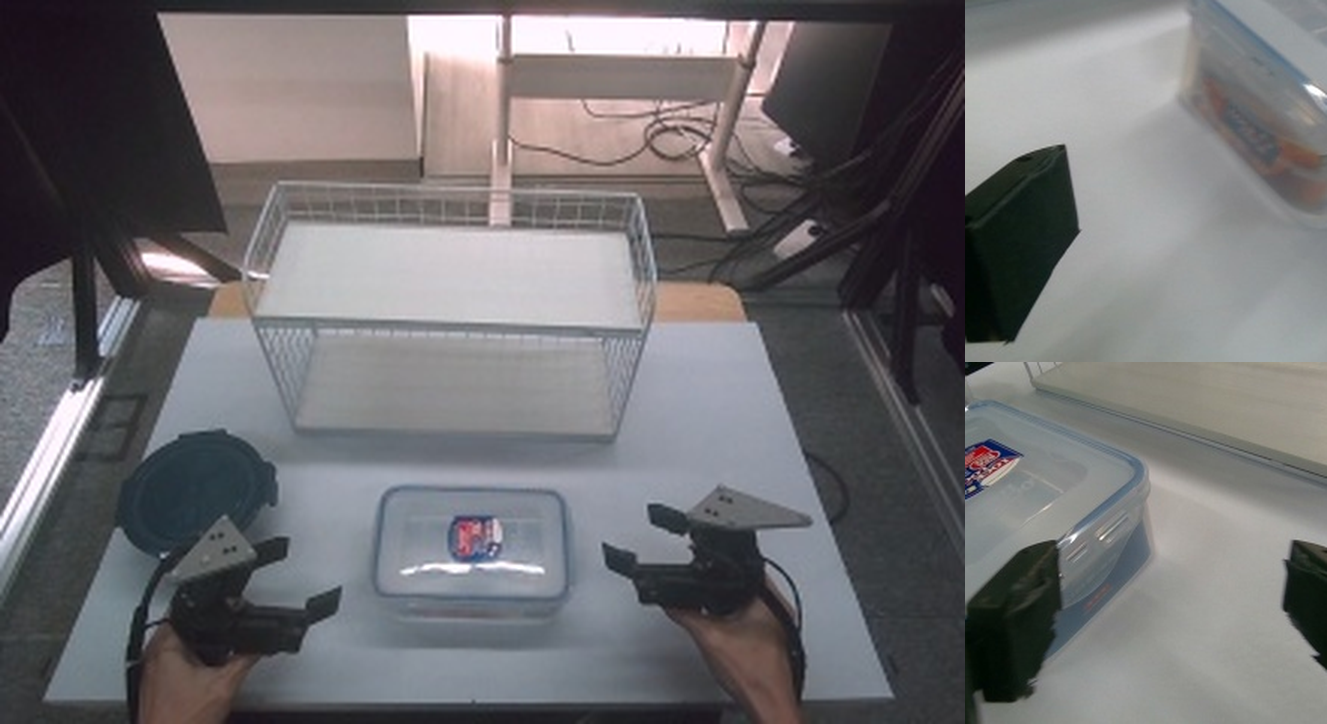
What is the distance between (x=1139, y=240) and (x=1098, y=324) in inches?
1.46

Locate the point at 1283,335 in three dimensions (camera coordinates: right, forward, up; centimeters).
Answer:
(5.4, 14.3, -6.2)

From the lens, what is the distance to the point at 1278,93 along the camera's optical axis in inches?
5.76

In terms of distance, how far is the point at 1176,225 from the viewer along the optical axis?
0.550 ft

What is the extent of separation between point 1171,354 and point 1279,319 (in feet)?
0.151

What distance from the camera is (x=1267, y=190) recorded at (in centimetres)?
18.2

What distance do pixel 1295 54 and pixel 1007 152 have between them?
0.134 meters

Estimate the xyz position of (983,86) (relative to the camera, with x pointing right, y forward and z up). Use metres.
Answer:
(-0.081, 0.205, 0.048)

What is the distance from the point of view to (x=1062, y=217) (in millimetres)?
96

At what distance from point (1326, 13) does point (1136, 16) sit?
136mm

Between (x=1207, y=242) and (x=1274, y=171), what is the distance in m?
0.049

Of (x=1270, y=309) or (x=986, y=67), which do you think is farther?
(x=986, y=67)

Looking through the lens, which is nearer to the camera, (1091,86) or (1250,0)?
(1250,0)

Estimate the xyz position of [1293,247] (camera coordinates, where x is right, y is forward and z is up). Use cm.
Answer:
(6.8, 16.5, -3.1)

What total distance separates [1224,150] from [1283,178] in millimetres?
35

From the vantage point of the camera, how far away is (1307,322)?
14.6cm

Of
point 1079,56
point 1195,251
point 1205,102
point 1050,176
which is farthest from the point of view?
point 1079,56

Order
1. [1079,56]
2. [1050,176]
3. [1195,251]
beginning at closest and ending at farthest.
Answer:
[1050,176] → [1195,251] → [1079,56]

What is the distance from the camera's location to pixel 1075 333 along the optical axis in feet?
0.460

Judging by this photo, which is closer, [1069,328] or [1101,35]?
[1069,328]

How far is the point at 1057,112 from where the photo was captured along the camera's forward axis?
0.656 ft

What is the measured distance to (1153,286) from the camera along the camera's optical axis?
5.96 inches

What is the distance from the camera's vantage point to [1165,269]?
0.511 feet
